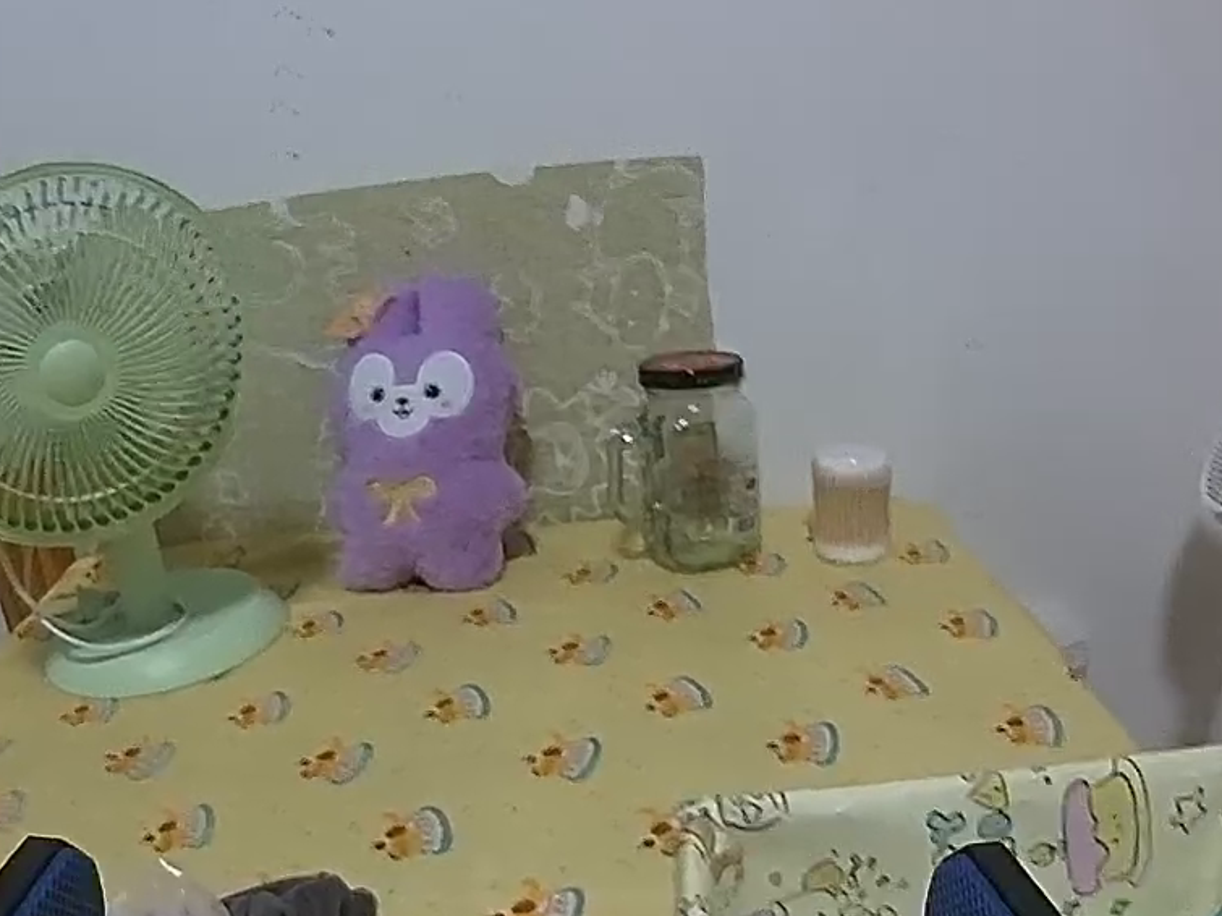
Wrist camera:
From the viewpoint of the camera, is the yellow patterned box at pixel x=1208, y=865 to the right or left of the green fan?
right
The purple plush is the goal; which way does the yellow patterned box at pixel x=1208, y=865 move relative to the camera: farther or closer?
farther
Going by the photo, to move the purple plush to where the yellow patterned box at pixel x=1208, y=865 is, would you go right or left?
right
Is the purple plush narrow enough to fit between fingers that open to 7 centimetres? Write 1 for yes and 0 for no.
0
